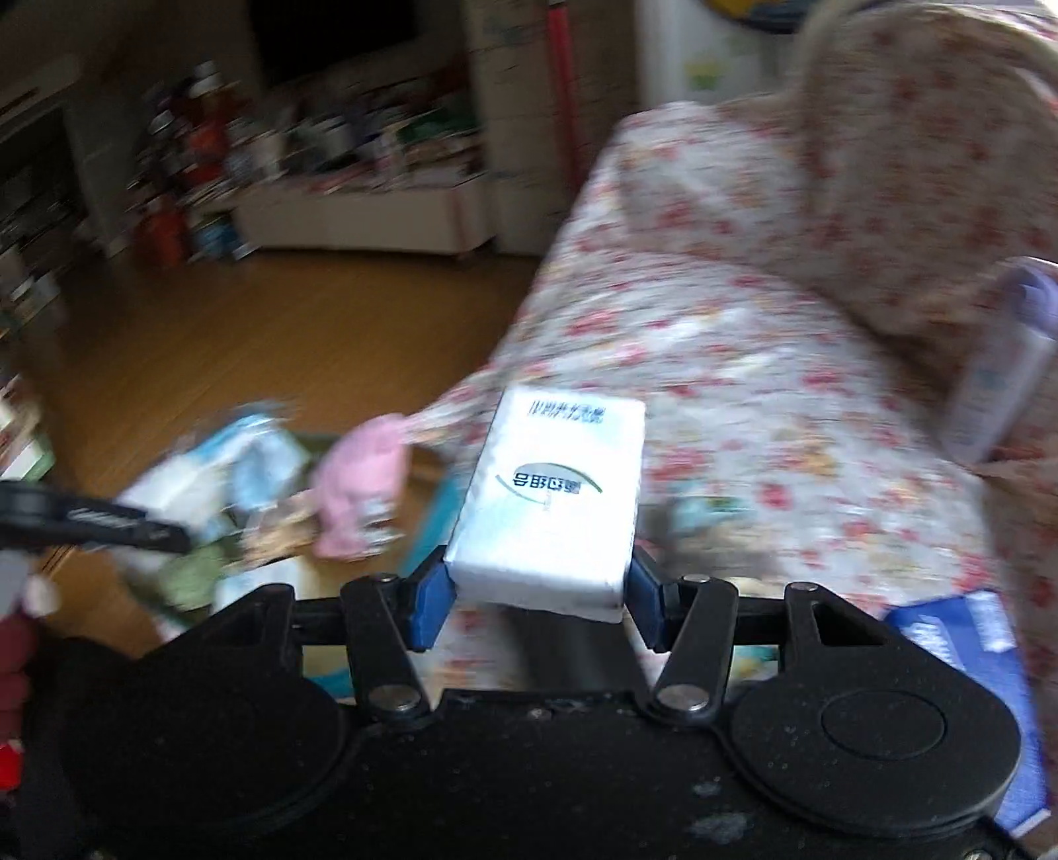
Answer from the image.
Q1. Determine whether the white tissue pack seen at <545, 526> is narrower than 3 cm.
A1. No.

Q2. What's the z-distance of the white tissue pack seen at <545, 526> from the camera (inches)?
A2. I'd say 4.8 in.

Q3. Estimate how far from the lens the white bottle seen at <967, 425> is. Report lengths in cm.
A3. Depth: 32.1 cm.

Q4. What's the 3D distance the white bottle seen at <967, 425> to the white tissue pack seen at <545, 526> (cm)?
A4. Roughly 43.0 cm in a straight line.

